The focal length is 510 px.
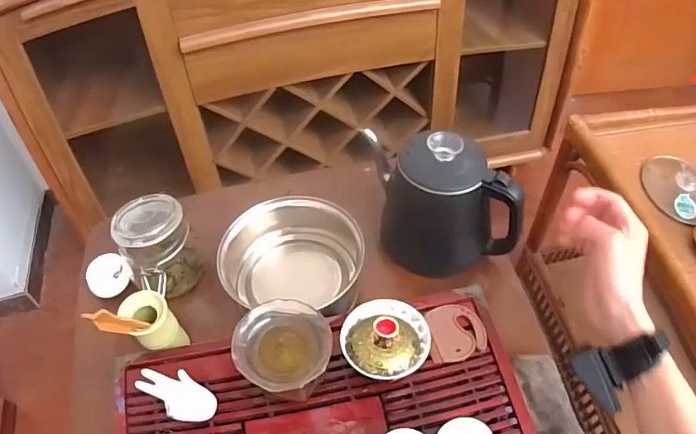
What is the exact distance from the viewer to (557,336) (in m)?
1.012

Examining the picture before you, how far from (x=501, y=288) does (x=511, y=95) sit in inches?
51.77

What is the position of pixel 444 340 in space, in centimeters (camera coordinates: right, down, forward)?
(10.2, 12.9, 52.1)

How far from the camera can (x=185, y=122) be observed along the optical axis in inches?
42.47

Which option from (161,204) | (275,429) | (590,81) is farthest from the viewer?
(590,81)

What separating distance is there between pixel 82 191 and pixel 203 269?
0.672 metres

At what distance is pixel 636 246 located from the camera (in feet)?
1.349

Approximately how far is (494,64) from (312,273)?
1.389m

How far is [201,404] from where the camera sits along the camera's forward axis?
0.471m

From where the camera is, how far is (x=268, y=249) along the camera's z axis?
2.042 ft

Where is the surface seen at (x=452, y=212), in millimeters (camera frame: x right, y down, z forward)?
(121, -6, 585)

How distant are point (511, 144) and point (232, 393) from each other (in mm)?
1182

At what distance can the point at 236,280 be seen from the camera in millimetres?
614

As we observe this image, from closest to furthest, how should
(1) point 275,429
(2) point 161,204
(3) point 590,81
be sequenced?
(1) point 275,429, (2) point 161,204, (3) point 590,81

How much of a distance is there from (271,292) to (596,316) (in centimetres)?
36.6

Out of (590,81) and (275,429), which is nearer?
(275,429)

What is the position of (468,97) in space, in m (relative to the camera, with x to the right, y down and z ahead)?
(0.448, -0.450, 1.838)

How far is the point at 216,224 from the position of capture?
28.96 inches

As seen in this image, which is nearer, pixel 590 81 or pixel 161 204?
pixel 161 204

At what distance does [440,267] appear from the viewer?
650 millimetres

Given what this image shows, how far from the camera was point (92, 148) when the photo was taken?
135.6cm

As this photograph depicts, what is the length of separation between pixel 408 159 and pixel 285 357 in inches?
10.39
